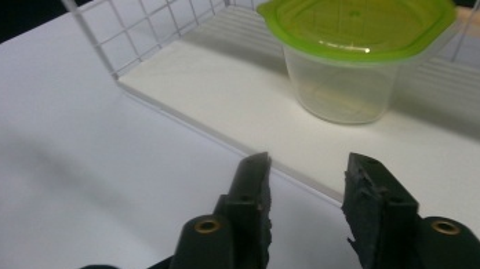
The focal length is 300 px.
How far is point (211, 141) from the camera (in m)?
0.225
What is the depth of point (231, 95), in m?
0.233
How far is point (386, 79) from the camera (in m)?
0.172
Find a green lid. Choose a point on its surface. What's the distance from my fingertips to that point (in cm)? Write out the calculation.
Where the fingertips would meet: pixel (301, 188), depth ≈ 11.2 cm
Green lid: pixel (346, 31), depth ≈ 16.6 cm
Forward = object depth − fingertip depth = 16.6 − 11.2 = 5.4 cm
Right of the fingertips ≈ 3.0 cm
Down from the fingertips ≈ -8.4 cm
Distance = √(forward² + right² + down²) = √(5.4² + 3.0² + (-8.4)²) = 10.4 cm
